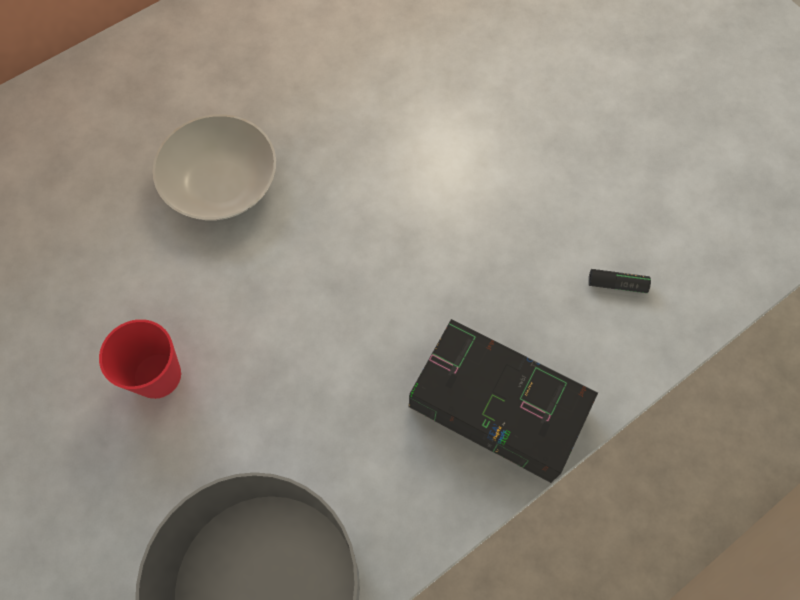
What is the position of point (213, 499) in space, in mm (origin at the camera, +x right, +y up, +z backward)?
(-187, -200, -776)

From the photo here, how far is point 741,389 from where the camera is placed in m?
1.846

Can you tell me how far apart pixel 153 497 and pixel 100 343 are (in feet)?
0.643

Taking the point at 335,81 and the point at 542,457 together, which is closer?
the point at 542,457

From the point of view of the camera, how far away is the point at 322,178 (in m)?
0.995

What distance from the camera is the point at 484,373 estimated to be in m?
0.834

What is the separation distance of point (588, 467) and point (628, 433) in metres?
0.128

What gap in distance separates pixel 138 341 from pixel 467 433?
0.380 meters

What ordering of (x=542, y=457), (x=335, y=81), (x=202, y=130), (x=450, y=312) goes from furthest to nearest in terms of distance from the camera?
(x=335, y=81), (x=202, y=130), (x=450, y=312), (x=542, y=457)

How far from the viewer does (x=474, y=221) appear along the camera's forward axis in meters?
0.972

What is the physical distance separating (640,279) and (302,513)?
475mm

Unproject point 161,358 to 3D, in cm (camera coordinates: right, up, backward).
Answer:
(-27.7, -6.8, -89.6)

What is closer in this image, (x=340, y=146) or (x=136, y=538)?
(x=136, y=538)

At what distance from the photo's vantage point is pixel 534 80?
1.057 m

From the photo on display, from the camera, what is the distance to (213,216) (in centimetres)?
95.2

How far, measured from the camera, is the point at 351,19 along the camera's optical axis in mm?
1096

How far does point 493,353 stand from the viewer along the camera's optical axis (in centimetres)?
84.3
